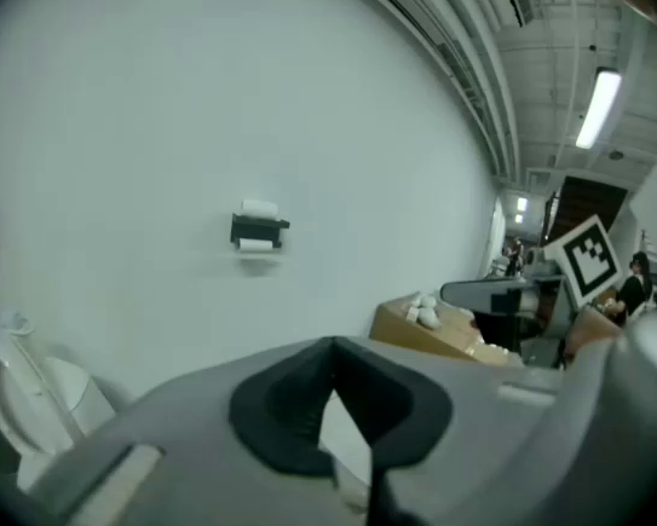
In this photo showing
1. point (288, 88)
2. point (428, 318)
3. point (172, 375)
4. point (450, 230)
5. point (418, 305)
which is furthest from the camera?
point (450, 230)

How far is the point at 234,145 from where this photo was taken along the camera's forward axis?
1.483 ft

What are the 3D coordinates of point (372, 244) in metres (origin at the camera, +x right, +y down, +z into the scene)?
(0.230, -0.094, 0.945)

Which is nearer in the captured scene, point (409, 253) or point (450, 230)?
point (409, 253)

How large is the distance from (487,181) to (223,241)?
341.3 cm

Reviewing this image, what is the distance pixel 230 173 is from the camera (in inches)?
18.78

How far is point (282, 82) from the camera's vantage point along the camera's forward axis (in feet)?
1.470

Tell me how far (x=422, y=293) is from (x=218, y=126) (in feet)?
5.748

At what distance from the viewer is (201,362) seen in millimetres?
597

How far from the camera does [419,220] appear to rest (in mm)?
1163

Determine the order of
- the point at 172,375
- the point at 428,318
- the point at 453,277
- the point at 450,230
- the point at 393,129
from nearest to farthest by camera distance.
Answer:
the point at 172,375
the point at 393,129
the point at 428,318
the point at 450,230
the point at 453,277

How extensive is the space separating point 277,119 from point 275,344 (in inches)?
35.52

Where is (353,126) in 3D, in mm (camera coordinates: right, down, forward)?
(115, -585, 662)

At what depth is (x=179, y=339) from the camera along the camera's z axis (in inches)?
20.70

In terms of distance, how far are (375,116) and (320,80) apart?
32.4cm

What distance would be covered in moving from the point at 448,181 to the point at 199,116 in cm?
169.3

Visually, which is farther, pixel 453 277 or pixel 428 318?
pixel 453 277

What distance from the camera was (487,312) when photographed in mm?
152

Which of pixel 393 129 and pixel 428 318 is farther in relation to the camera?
pixel 428 318

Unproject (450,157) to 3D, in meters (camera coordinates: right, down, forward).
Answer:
(1.039, -0.865, 1.237)

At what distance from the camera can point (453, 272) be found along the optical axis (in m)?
2.003

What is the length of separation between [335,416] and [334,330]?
0.440 metres

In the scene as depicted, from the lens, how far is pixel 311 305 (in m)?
0.831
